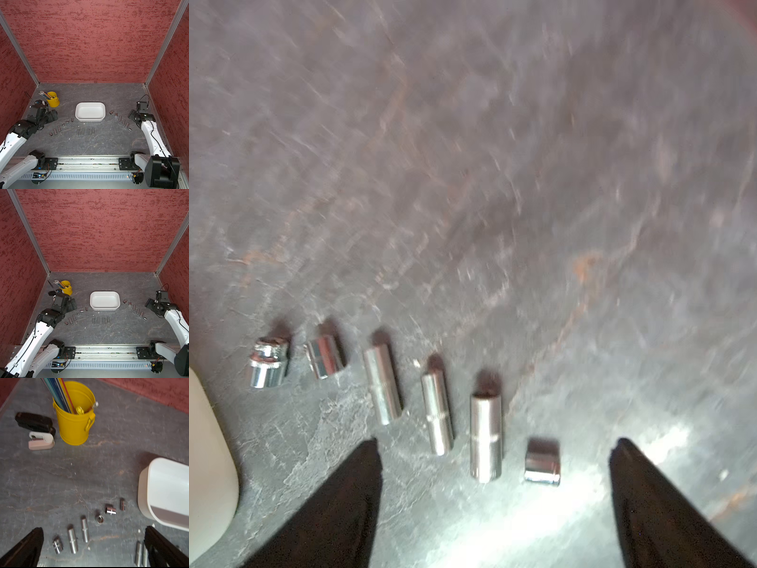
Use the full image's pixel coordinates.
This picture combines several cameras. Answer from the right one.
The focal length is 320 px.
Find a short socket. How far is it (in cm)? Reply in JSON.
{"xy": [542, 461], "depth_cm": 20.4}
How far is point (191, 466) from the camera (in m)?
0.214
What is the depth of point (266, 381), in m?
0.226
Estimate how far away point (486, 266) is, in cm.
21.8
